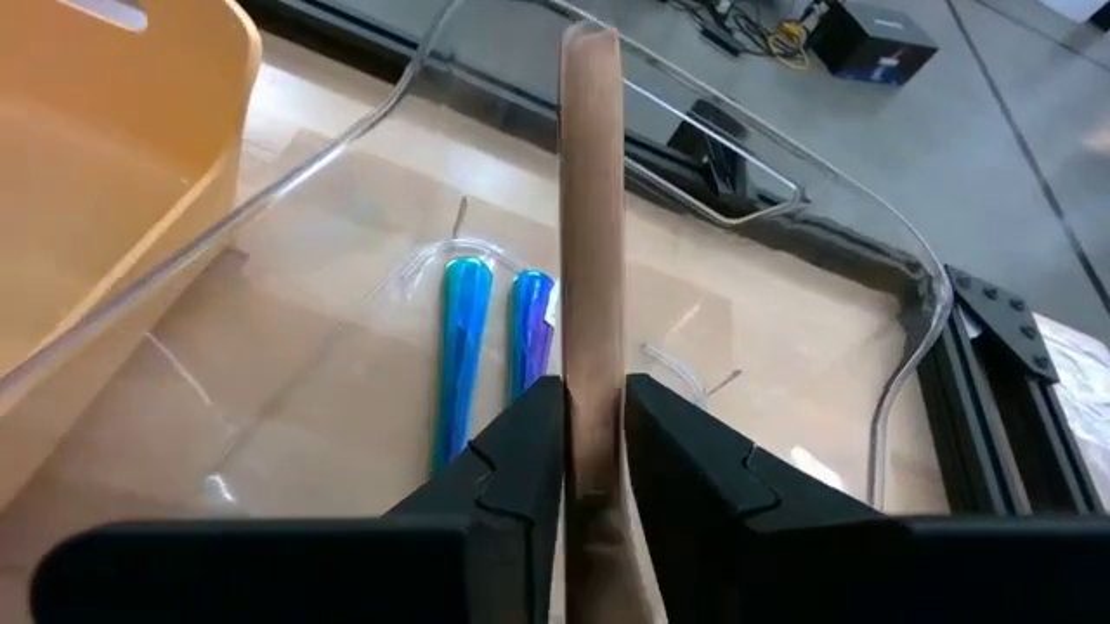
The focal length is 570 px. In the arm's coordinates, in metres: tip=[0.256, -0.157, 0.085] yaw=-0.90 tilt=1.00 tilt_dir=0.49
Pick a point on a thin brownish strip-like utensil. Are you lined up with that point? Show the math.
Thin brownish strip-like utensil: at (590, 208)
Going straight down, the gripper lands at: (605, 408)
Error right in the picture ≈ -0.011 m
Error up in the picture ≈ 0.027 m
Picture right, in the arm's axes = (cos(yaw), sin(yaw)) = (cos(-0.90), sin(-0.90)) = (0.622, -0.783)
Picture up, in the arm's axes = (-sin(yaw), cos(yaw)) = (0.783, 0.622)
Move = error right × picture right + error up × picture up = -0.011 × (0.622, -0.783) + 0.027 × (0.783, 0.622) = (0.014, 0.025) m
Goal = tip + move = (0.256, -0.157) + (0.014, 0.025) = (0.270, -0.132) m
Distance to move = √(0.014² + 0.025²) = 0.029 m
Lined up (within 0.02 m)? 0.029 ≥ 0.02, so no
